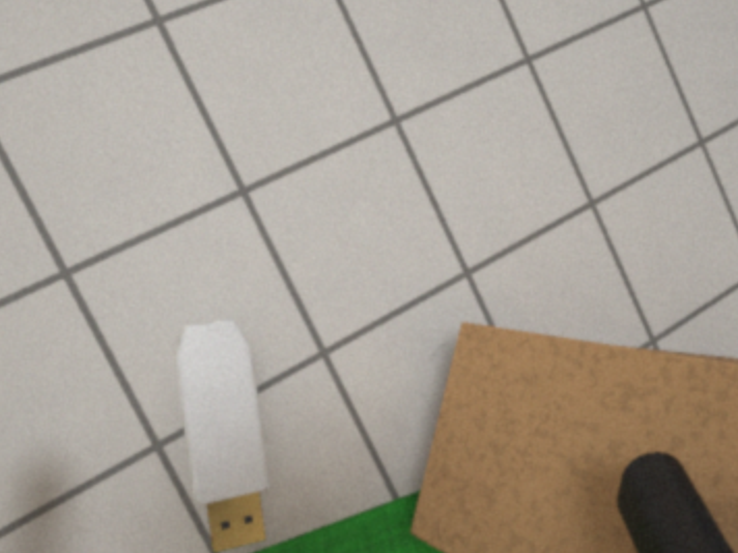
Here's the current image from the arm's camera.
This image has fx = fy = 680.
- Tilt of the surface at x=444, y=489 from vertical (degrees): 15
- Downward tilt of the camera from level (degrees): 71
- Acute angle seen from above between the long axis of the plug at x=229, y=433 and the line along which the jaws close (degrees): 81
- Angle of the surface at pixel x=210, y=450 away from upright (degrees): 90
